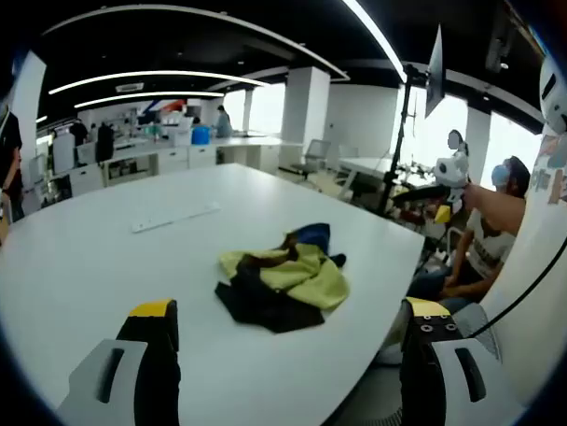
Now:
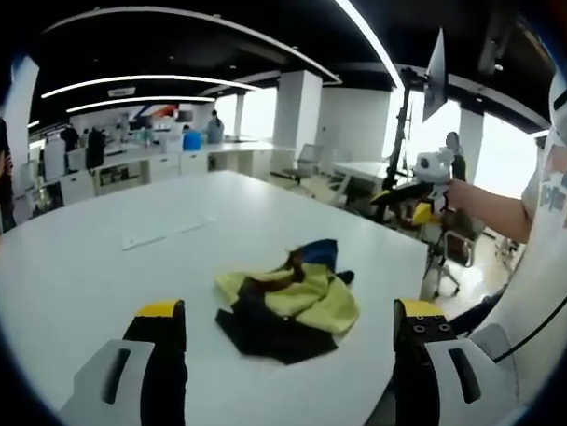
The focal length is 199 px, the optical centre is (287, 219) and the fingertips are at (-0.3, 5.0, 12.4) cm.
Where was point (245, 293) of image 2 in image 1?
[243, 268]
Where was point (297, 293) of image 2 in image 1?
[290, 270]
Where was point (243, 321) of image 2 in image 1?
[240, 293]
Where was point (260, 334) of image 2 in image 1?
[255, 306]
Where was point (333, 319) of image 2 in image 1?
[323, 296]
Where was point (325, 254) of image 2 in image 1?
[318, 236]
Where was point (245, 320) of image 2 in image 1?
[241, 292]
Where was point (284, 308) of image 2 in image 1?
[277, 282]
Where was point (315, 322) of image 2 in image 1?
[306, 297]
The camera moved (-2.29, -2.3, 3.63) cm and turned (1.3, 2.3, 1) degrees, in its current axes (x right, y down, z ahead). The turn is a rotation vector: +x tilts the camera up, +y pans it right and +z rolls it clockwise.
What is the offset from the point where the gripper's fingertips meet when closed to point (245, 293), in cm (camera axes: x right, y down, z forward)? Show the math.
In image 1: (243, 268)
Lens distortion: too large to triangulate
Estimated depth ≈ 29.0 cm
Right of the camera ≈ -6.5 cm
Down from the camera ≈ 11.6 cm
Offset = (right, down, depth) − fingertips = (-6.5, 11.6, 29.0) − (-0.3, 5.0, 12.4) = (-6.2, 6.6, 16.6) cm
Would closing now pinch that exact spot? no
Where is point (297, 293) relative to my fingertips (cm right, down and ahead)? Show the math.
In image 1: (290, 270)
Lens distortion: too large to triangulate
Estimated depth ≈ 31.7 cm
Right of the camera ≈ 1.6 cm
Down from the camera ≈ 12.5 cm
Offset = (right, down, depth) − fingertips = (1.6, 12.5, 31.7) − (-0.3, 5.0, 12.4) = (1.9, 7.5, 19.3) cm
Would closing now pinch that exact spot? no
